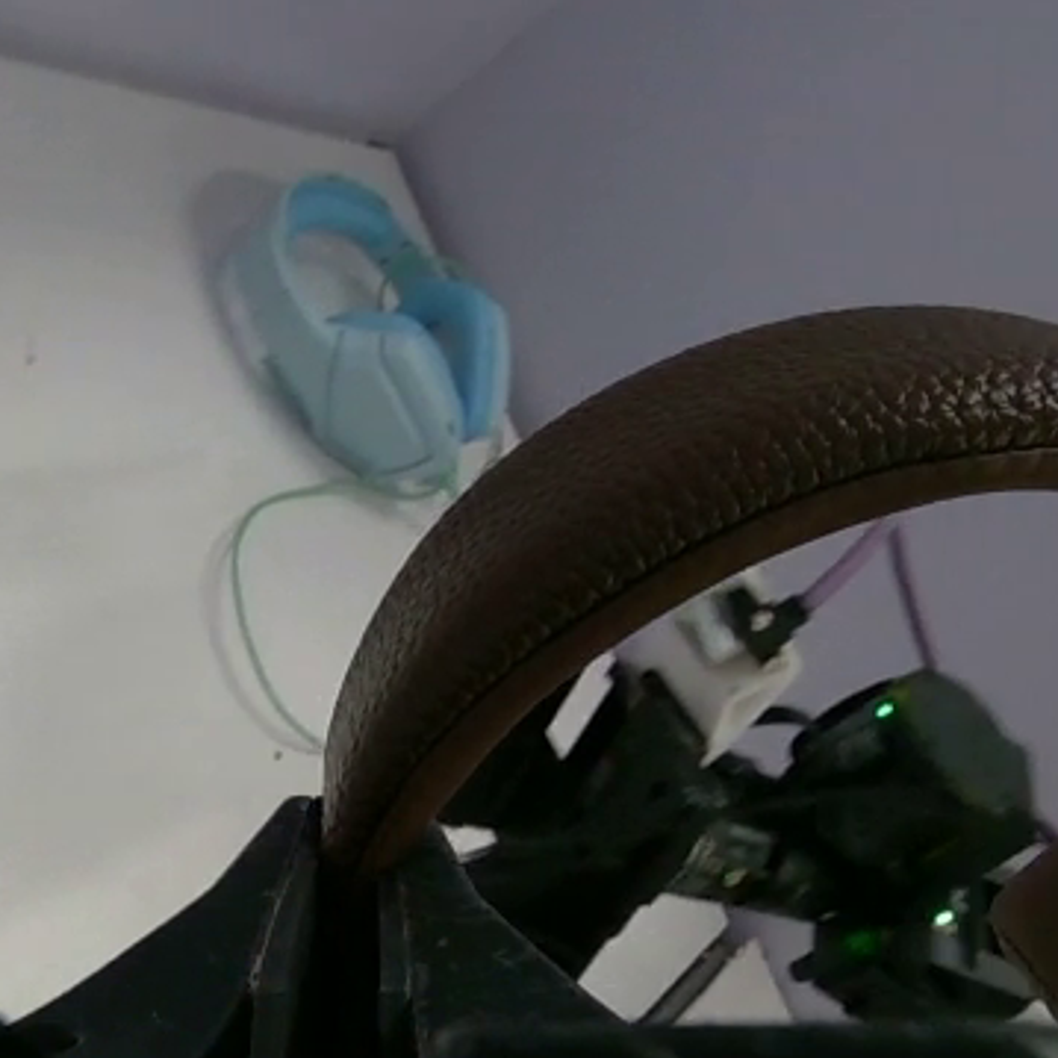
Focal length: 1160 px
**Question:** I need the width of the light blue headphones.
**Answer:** 19.3 centimeters

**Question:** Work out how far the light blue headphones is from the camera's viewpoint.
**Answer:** 69.8 centimeters

